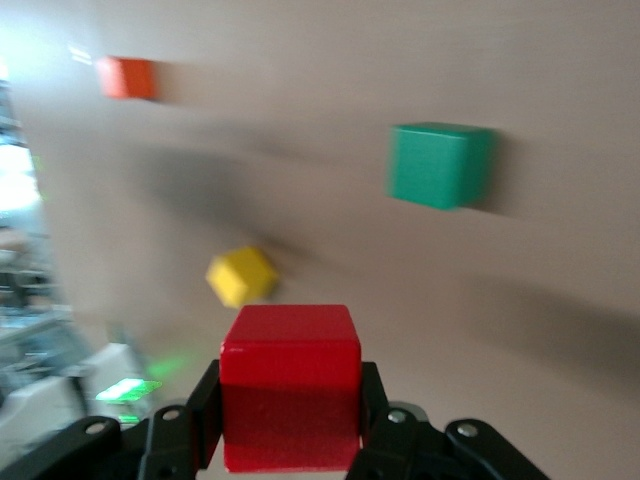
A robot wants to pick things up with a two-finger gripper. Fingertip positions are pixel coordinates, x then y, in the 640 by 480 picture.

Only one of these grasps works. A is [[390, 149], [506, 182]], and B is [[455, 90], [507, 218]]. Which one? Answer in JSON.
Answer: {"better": "A", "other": "slips"}

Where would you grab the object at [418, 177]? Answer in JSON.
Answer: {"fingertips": [[422, 101], [465, 223]]}

